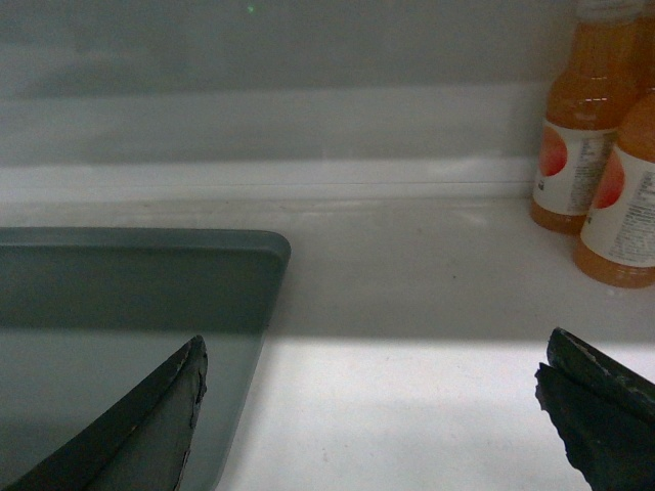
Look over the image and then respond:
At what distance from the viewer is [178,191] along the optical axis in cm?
47.1

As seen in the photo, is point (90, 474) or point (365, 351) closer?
point (90, 474)

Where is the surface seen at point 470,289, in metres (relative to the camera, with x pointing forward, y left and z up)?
(0.332, -0.109, -0.031)

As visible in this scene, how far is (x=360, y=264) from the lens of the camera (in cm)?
36.7

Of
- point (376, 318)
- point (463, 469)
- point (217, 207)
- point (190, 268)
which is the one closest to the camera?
point (463, 469)

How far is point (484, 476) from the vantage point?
21.3 centimetres

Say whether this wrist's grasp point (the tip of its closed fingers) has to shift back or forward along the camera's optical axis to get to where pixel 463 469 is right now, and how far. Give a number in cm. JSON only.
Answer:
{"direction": "forward", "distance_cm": 11.5}

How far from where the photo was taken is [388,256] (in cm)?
37.4

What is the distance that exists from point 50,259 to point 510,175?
1.545 ft

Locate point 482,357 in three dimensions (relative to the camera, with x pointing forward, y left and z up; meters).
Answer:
(0.277, -0.100, -0.071)

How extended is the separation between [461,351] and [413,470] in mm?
92

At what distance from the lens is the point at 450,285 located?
338mm

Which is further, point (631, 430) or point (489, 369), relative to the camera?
point (489, 369)

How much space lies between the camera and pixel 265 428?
0.793 feet

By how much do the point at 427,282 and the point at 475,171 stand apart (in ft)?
0.518

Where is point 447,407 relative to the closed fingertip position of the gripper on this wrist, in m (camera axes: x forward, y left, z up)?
(0.145, -0.059, -0.071)

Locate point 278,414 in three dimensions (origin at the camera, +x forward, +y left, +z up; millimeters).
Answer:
(248, 35, -99)

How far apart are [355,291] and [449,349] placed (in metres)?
0.090

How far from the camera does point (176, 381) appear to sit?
3.16 inches

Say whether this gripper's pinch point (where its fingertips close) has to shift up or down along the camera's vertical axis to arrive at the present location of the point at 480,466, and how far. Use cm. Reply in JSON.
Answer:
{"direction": "down", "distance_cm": 9.2}

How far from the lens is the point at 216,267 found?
36.8cm

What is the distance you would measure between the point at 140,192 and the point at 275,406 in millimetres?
337

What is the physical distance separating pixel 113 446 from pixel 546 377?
0.302ft

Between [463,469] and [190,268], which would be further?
[190,268]

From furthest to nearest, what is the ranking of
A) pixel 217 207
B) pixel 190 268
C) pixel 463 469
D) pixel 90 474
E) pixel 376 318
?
pixel 217 207, pixel 190 268, pixel 376 318, pixel 463 469, pixel 90 474

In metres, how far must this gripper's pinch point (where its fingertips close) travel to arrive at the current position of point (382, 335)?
0.202

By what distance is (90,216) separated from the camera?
465 mm
